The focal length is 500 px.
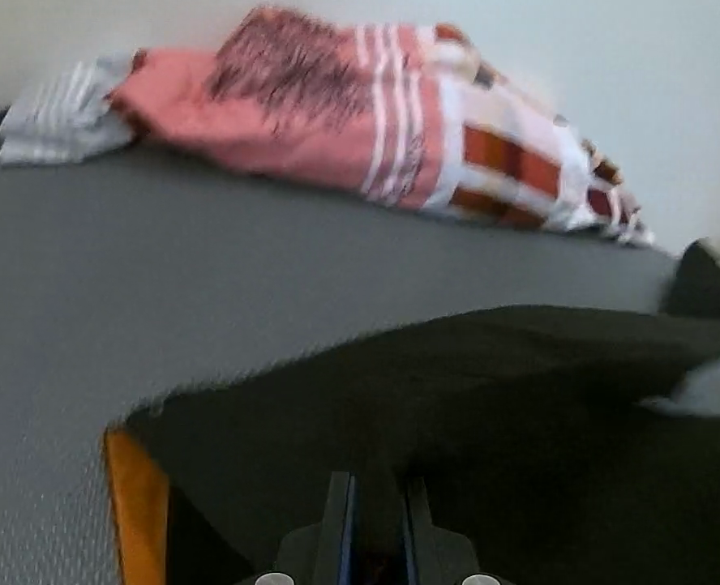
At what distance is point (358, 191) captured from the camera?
53.0 centimetres

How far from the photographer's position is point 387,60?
0.535 metres

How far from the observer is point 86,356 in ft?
0.877

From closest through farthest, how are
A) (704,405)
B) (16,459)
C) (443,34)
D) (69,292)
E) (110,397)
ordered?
(16,459) < (110,397) < (69,292) < (704,405) < (443,34)

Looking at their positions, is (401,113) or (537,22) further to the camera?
(537,22)

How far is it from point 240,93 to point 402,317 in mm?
289

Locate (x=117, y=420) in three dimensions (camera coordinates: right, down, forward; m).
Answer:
(-0.132, 0.066, 0.240)

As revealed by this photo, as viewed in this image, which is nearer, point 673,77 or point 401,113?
point 401,113

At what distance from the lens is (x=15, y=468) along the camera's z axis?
7.69 inches

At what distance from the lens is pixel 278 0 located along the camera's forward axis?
0.538 metres

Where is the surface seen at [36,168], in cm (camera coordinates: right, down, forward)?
(-32.1, -13.5, 41.4)

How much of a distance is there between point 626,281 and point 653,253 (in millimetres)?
229

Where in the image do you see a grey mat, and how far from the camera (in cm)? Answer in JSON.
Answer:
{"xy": [7, 338], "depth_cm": 25.5}

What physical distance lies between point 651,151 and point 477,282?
623 mm

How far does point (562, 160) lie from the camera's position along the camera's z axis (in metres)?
0.606

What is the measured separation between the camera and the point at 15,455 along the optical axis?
0.658 feet

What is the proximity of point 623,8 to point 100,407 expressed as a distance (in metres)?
0.856

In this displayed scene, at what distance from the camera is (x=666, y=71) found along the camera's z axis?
2.330ft
